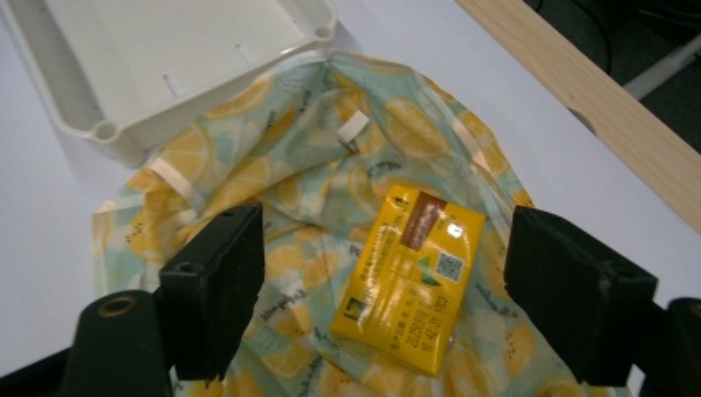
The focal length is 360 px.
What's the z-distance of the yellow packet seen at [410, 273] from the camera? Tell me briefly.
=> 13.2 cm.
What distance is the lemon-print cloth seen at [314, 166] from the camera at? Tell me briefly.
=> Looks like 23.6 cm.
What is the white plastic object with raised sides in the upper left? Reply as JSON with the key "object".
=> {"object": "tray"}
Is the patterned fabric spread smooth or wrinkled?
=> The fabric is wrinkled.
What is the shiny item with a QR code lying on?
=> A fruit-patterned cloth
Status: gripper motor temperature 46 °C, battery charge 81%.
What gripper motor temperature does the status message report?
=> The gripper motor temperature is reported as 46 °C.
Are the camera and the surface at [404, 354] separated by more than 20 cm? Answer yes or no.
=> no
